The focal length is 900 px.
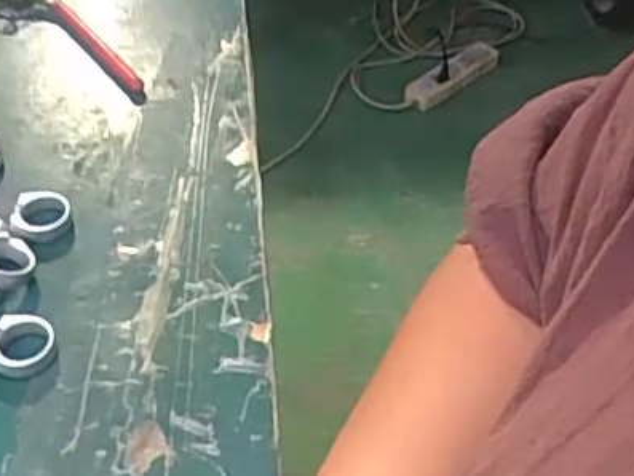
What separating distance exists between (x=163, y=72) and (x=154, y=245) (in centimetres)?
12.3

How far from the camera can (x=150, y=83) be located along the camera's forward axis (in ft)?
1.55

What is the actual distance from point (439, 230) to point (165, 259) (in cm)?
112.8

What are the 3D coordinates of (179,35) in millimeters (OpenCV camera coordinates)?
(-77, -113, 502)

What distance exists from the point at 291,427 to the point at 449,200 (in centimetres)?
57.1

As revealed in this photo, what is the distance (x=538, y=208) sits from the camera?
323 mm

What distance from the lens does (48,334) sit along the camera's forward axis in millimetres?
355

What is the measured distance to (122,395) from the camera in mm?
340

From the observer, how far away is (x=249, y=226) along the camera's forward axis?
408 millimetres

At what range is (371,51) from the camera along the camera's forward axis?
1.76 m

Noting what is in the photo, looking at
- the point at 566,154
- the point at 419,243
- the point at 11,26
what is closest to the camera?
the point at 566,154

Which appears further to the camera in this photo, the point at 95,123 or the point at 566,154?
the point at 95,123

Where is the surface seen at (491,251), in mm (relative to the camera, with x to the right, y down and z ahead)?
(63, 5, 326)

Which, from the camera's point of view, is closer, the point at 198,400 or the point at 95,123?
the point at 198,400

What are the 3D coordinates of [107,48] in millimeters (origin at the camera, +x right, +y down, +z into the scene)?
(-114, -103, 489)

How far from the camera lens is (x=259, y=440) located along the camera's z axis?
332mm

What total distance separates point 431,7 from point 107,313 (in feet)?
5.37

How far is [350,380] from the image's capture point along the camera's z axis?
48.00 inches

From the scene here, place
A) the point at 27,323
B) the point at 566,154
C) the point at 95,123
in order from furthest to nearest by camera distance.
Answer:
the point at 95,123 → the point at 27,323 → the point at 566,154

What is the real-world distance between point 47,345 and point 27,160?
0.12 m

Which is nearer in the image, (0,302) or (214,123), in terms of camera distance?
(0,302)

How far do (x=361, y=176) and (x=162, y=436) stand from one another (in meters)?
1.21

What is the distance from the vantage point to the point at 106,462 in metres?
0.32
